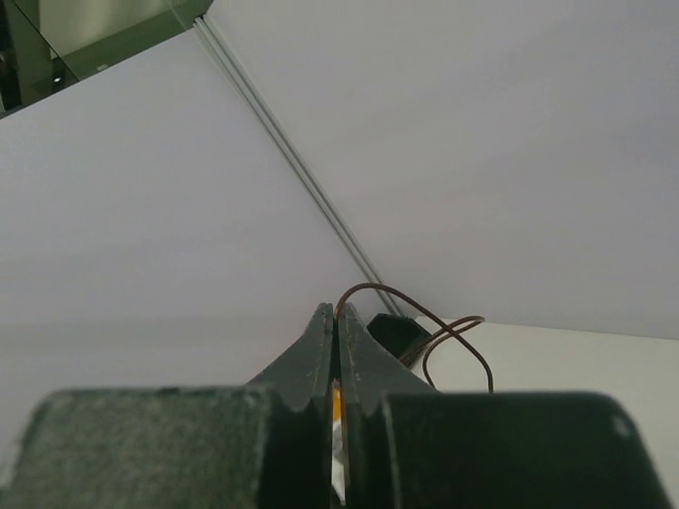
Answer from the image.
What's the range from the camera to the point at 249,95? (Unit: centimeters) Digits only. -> 97.0
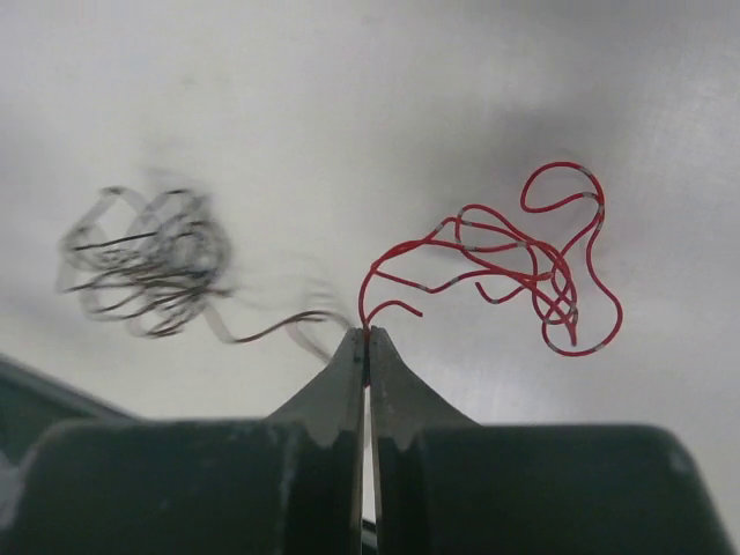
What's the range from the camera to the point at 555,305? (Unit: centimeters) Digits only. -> 17.1
